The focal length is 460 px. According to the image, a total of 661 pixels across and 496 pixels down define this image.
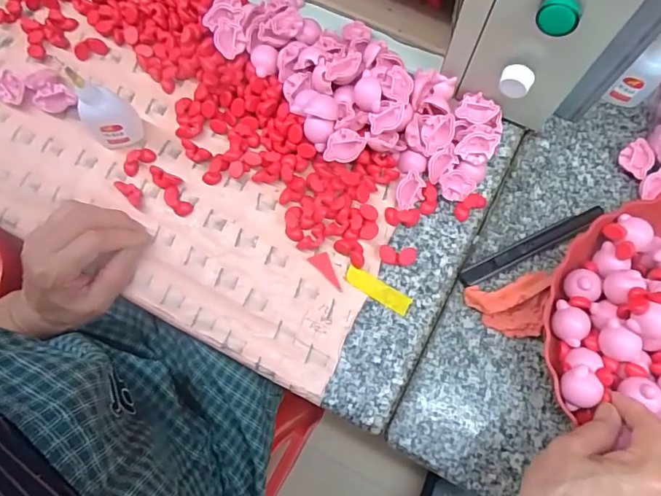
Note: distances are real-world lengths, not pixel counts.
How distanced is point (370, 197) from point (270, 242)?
0.100 m

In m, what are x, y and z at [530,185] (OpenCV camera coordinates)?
(0.192, -0.060, 0.447)

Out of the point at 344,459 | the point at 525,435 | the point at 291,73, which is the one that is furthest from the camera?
the point at 344,459

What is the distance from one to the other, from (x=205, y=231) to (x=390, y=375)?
8.20 inches

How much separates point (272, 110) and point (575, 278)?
304mm

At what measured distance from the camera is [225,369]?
0.467 meters

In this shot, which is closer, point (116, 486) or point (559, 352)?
point (116, 486)

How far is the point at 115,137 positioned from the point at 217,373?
0.246m

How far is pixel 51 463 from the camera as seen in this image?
0.795 feet

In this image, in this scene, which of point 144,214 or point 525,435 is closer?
point 525,435

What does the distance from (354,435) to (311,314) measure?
0.789 m

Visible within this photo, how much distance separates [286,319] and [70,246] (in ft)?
0.615

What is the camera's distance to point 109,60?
48.3 cm

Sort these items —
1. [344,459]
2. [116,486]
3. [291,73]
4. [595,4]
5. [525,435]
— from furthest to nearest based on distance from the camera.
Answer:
1. [344,459]
2. [291,73]
3. [525,435]
4. [595,4]
5. [116,486]

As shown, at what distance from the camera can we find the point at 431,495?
0.982 meters

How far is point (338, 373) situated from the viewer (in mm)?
394

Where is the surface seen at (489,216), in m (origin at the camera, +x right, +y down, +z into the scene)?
(0.150, -0.030, 0.439)

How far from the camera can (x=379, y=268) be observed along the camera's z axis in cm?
41.7

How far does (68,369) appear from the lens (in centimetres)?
29.6

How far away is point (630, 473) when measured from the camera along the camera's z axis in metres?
0.277

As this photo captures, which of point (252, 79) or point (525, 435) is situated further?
point (252, 79)

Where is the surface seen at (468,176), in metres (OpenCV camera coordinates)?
(0.128, -0.066, 0.430)

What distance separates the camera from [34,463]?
23.7 centimetres
